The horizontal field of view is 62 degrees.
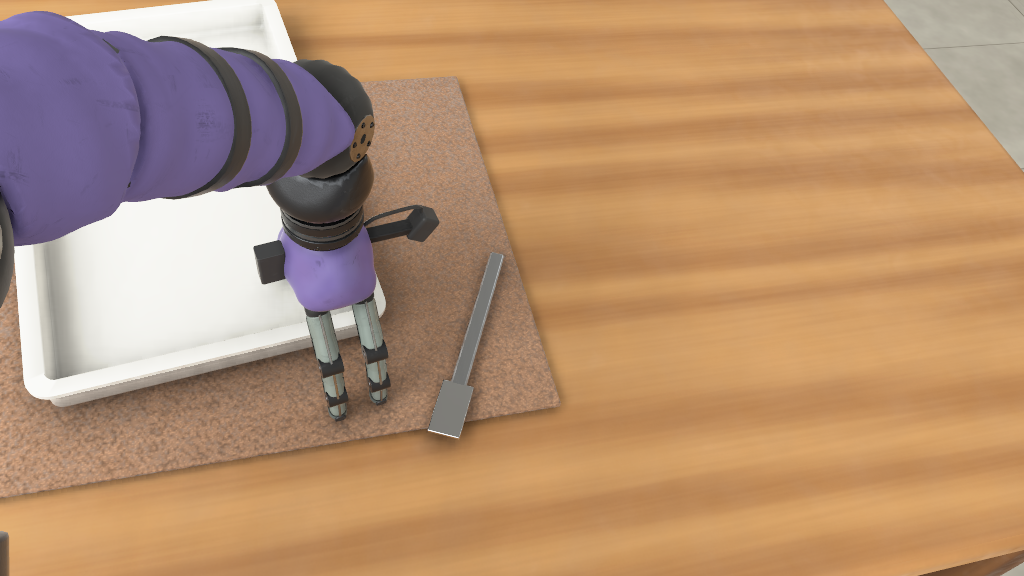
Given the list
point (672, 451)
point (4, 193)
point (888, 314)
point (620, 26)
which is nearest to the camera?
point (4, 193)

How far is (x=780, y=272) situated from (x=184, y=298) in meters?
0.59

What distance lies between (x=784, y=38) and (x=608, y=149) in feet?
1.18

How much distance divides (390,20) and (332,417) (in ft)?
1.86

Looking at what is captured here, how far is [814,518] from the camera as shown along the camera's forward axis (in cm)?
72.7

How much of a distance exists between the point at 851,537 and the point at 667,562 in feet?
0.54

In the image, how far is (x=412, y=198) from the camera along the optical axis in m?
0.88

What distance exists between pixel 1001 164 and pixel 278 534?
3.074 feet

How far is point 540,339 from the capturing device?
798mm

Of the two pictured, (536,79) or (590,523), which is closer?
(590,523)

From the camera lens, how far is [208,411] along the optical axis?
27.95 inches

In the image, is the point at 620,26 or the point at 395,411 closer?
the point at 395,411

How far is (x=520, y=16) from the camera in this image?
1.11m

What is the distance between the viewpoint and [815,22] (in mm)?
1184

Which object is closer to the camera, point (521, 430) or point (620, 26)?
point (521, 430)

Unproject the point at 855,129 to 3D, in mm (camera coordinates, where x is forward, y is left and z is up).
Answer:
(1052, -424, 196)

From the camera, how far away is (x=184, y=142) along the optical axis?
370 millimetres

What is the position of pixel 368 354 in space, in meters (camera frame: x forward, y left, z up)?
(0.683, 0.115, -0.053)

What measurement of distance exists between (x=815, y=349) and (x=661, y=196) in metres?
0.23

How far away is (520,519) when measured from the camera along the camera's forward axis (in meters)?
0.69

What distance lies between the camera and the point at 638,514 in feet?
2.33

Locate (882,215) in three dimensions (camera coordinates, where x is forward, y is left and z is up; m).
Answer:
(0.965, -0.419, 0.082)

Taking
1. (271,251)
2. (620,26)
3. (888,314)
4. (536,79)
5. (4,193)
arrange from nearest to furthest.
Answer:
1. (4,193)
2. (271,251)
3. (888,314)
4. (536,79)
5. (620,26)
